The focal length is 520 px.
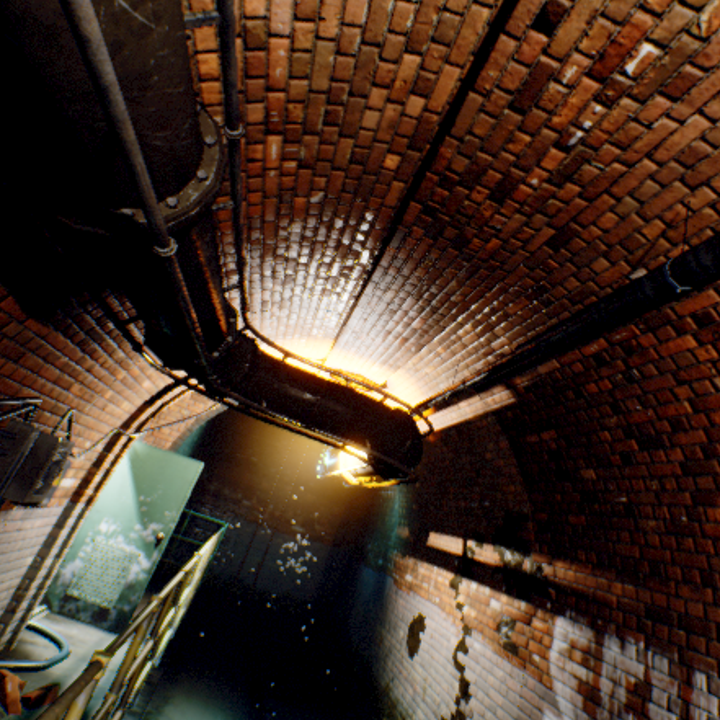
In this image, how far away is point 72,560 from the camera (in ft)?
23.8

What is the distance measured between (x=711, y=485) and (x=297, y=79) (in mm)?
3228

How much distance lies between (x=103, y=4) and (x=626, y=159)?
2033 millimetres

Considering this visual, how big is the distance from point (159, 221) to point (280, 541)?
13608mm

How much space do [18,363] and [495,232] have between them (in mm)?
2946

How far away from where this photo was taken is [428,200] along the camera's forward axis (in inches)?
116

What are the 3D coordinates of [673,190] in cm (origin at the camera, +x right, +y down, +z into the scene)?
(148, -80, 225)

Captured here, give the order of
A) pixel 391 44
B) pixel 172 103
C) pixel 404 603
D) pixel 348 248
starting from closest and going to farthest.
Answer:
pixel 172 103, pixel 391 44, pixel 348 248, pixel 404 603

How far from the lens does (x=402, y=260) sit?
3.72 metres

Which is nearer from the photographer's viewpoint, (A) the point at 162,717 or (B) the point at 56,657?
(B) the point at 56,657

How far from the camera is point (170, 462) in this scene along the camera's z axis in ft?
24.9

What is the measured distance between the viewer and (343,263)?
14.0ft

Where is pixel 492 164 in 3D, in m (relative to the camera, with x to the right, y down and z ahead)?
(0.67, -0.99, 2.46)

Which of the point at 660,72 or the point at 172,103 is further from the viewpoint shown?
the point at 660,72

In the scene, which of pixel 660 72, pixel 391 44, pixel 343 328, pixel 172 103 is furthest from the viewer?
pixel 343 328

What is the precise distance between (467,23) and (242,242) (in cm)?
147

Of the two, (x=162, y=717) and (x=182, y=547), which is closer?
(x=162, y=717)

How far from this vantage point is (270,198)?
319 centimetres

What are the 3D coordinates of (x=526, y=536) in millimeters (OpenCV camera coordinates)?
(1705, 1745, 5326)

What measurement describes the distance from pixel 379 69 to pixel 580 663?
4495mm

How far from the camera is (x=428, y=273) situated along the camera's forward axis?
12.3 feet

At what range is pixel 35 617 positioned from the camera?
264 inches

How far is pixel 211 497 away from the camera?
14.1m
